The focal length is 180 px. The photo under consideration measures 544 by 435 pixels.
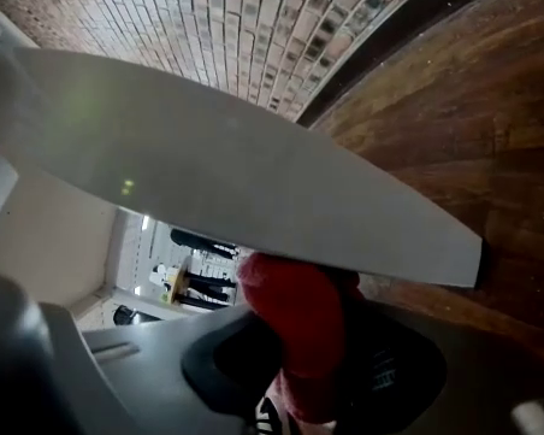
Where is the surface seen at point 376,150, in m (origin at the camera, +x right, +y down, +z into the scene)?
(0.221, -0.148, 0.333)

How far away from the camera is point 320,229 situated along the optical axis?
82 mm

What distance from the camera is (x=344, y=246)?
0.086 m

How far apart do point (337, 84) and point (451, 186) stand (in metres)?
0.652

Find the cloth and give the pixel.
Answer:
(301,328)

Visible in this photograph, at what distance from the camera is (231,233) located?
6.2cm

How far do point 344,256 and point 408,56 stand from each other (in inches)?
21.19

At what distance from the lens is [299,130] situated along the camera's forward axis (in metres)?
0.063

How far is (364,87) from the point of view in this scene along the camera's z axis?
462 millimetres

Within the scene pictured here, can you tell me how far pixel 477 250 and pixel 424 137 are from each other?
0.205 m

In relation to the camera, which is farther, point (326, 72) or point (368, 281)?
point (326, 72)

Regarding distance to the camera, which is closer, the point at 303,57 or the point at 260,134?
the point at 260,134

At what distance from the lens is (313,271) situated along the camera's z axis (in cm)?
8.5

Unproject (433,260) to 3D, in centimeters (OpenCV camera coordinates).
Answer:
(9.8, 2.9, 8.2)

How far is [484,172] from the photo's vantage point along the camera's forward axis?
11.0cm

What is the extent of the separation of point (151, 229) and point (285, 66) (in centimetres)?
509.8

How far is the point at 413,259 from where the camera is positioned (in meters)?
0.078

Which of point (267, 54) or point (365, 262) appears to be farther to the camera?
point (267, 54)
